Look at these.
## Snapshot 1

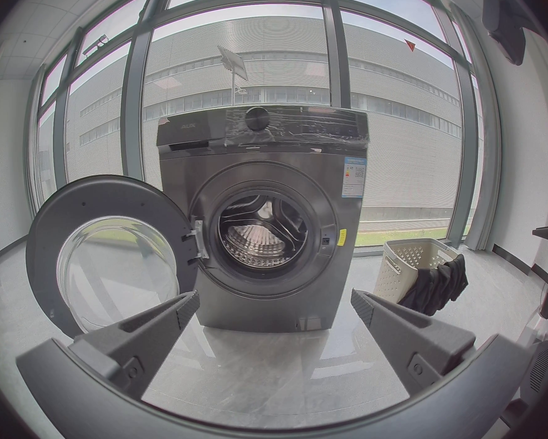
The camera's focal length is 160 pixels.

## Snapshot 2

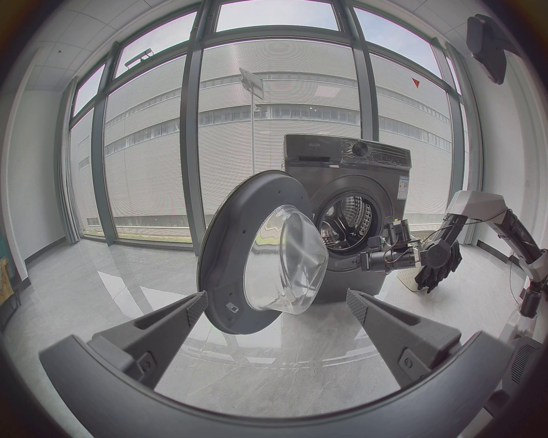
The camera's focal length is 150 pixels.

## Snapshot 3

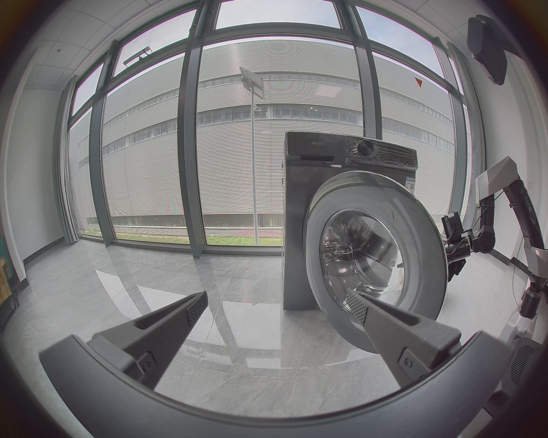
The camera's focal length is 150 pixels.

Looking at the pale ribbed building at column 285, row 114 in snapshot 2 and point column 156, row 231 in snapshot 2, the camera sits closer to the pale ribbed building at column 285, row 114 in snapshot 2.
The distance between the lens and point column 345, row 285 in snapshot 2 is 27.1 in.
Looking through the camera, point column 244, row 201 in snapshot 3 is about 47.8 in away.
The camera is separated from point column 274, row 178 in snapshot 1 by 15.8 in.
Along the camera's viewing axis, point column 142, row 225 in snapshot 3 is 51.0 in out.
